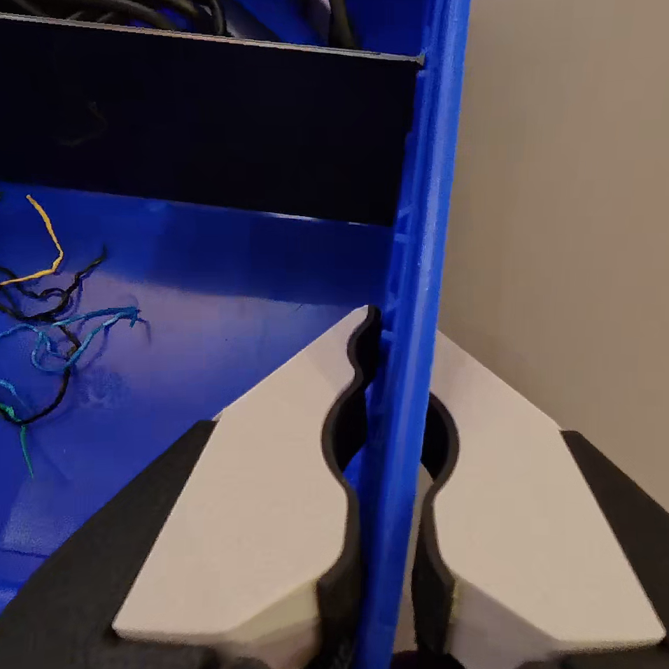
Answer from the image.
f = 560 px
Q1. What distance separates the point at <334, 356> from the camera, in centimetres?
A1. 11.2

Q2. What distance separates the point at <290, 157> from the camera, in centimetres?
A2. 18.3

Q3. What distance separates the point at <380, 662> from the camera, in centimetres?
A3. 7.8

